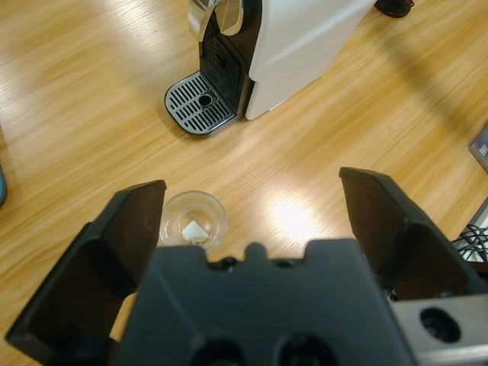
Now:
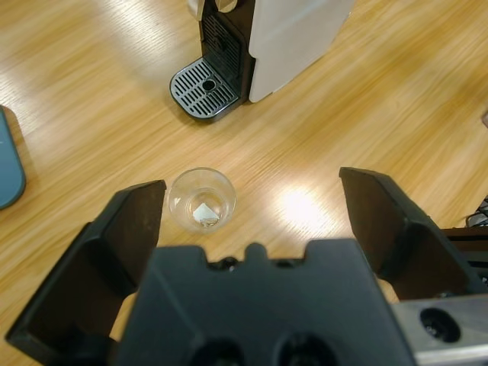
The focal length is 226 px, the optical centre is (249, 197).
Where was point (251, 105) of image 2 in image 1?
[246, 122]
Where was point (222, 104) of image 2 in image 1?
[217, 121]
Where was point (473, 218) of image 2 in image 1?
[455, 243]
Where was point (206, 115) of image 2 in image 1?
[201, 131]
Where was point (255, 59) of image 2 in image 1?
[254, 82]
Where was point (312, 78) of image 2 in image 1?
[308, 98]
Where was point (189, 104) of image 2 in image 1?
[184, 119]
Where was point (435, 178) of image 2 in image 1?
[421, 203]
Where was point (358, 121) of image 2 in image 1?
[351, 144]
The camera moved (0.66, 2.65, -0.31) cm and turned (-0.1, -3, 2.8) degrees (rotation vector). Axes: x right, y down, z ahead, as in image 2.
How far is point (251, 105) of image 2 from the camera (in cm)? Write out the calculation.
Match in image 1: (246, 122)
Lens distortion: small
Without the rotation = (246, 122) rotated by (0.1, 3, -2.8) degrees = (254, 121)
Shift in y = 121 - 105 = 16 px
Pixels from centre = 121 - 197 = -76 px
Depth = (focal length · move down - pixels from centre · move ahead) / shift = (226 · 2.65 - (-76) · (-0.31)) / 16 = (598.9 - 23.56) / 16 = 575.34 / 16 = 36.0 cm
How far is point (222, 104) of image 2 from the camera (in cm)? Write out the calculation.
Match in image 1: (217, 121)
Lens distortion: small
Without the rotation = (217, 121) rotated by (0.1, 3, -2.8) degrees = (225, 122)
Shift in y = 122 - 104 = 18 px
Pixels from centre = 122 - 197 = -75 px
Depth = (focal length · move down - pixels from centre · move ahead) / shift = (226 · 2.65 - (-75) · (-0.31)) / 18 = (598.9 - 23.25) / 18 = 575.65 / 18 = 32.0 cm
